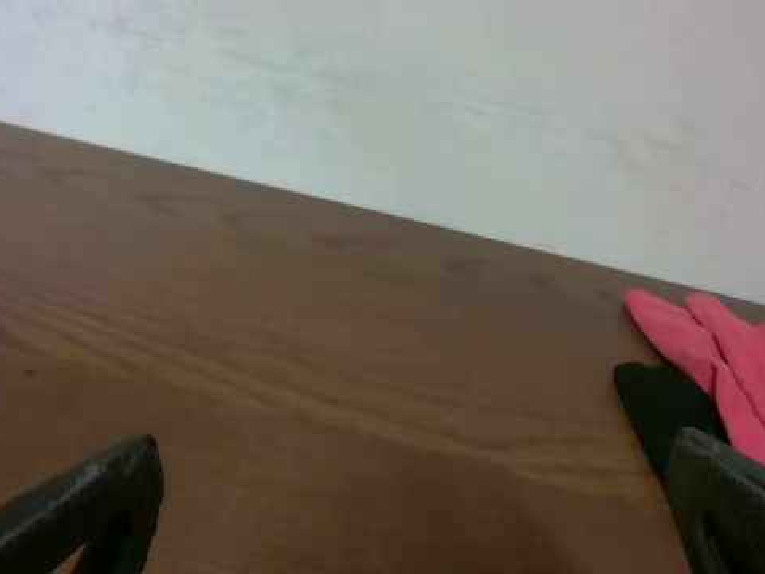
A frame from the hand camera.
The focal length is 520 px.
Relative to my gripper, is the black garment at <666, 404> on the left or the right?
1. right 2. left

1

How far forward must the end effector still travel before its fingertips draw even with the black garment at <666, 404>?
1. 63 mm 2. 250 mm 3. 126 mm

2

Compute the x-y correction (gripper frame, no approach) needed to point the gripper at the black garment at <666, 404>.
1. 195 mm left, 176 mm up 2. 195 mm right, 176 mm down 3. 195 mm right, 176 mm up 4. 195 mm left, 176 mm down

2

